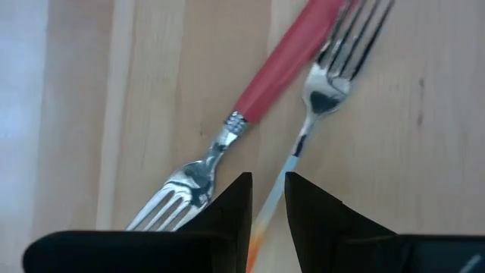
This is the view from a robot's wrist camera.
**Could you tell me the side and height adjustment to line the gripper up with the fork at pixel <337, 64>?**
right: 1.4 inches; up: 1.9 inches

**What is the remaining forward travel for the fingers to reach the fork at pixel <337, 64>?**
1.1 inches

